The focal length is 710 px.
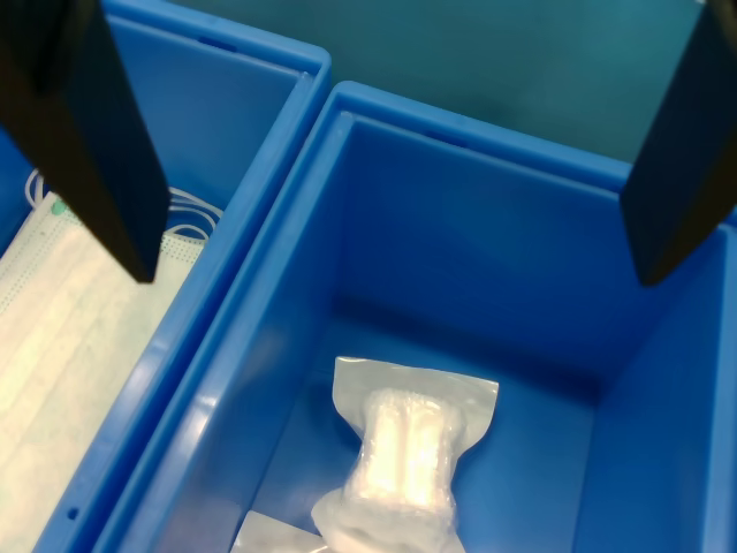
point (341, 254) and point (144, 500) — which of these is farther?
point (341, 254)

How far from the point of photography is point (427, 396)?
0.982 feet

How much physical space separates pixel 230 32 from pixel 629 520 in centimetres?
21.9

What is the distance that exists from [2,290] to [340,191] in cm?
16.3

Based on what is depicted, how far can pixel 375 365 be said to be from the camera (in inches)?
12.63

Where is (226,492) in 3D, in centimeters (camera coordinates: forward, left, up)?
(23.9, 4.9, -7.3)

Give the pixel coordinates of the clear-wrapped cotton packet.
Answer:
(409,461)

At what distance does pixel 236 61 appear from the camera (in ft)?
0.858

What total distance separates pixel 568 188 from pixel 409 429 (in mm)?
114

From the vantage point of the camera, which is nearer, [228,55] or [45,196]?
[228,55]

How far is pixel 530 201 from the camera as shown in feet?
0.829

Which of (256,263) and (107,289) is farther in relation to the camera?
(107,289)

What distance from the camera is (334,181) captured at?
0.820 feet

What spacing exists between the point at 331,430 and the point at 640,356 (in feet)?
0.435

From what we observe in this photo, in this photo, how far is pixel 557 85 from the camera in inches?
13.68

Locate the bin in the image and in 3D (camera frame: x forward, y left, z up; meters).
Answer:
[461,230], at (0.278, -0.035, 0.017)

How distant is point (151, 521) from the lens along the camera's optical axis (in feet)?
0.581

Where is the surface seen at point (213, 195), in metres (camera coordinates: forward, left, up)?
(0.338, 0.075, 0.038)

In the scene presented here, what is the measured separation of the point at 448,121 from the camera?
0.245m
